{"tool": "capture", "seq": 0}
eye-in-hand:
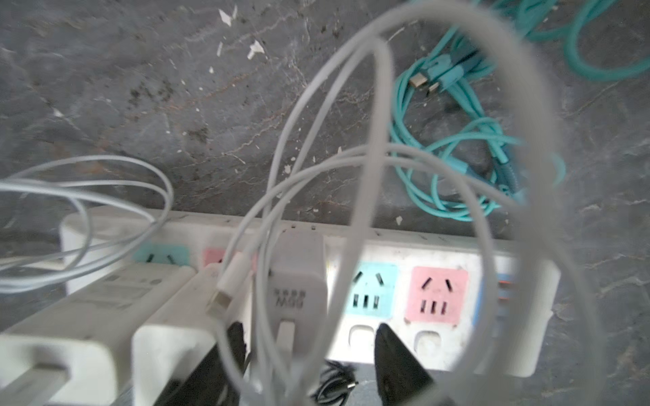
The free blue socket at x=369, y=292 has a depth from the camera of 0.138 meters.
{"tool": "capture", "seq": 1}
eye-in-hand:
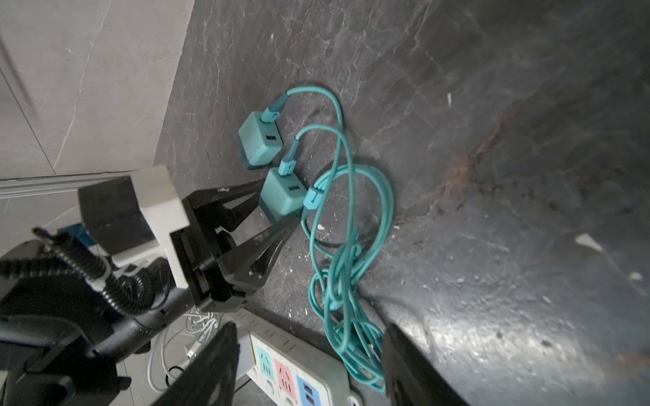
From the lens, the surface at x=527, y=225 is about 0.110 meters away.
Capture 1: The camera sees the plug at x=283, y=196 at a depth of 0.205 meters.
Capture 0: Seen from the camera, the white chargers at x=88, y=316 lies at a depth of 0.092 meters.
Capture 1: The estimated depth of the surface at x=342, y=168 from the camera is 0.179 meters.
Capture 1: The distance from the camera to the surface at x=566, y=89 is 0.095 meters.
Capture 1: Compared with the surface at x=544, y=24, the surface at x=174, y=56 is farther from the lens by 0.332 meters.
